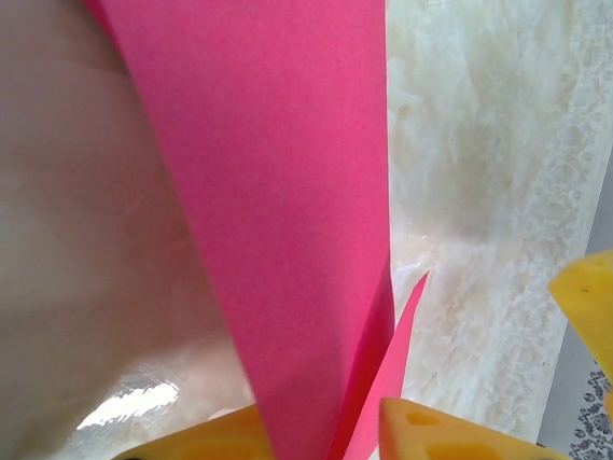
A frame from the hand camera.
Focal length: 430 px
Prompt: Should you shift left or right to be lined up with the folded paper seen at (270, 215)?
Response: Left, as far as I can tell.

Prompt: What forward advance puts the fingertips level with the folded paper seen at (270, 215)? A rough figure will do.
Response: Approximately 2 cm.

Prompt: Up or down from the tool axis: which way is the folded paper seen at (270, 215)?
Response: Move up.

